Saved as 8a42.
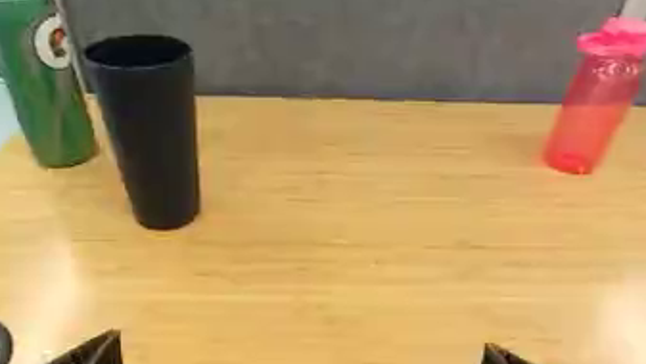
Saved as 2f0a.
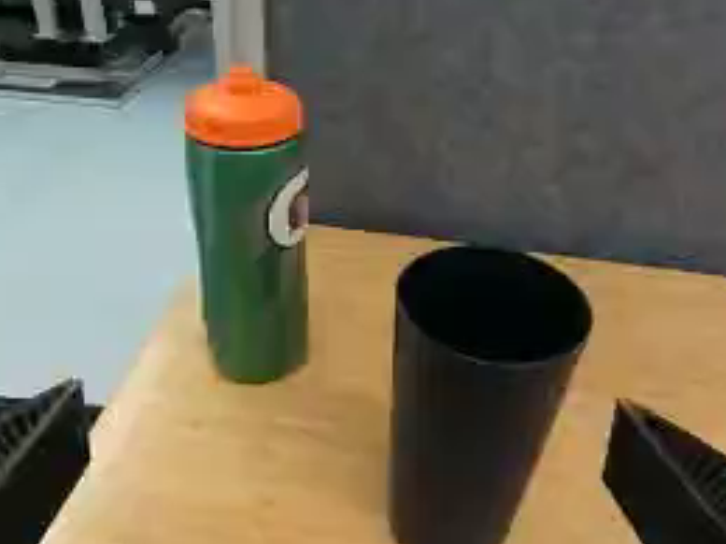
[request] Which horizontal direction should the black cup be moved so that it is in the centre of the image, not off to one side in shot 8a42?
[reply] right
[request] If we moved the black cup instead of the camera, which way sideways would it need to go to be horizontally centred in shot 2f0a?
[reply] left
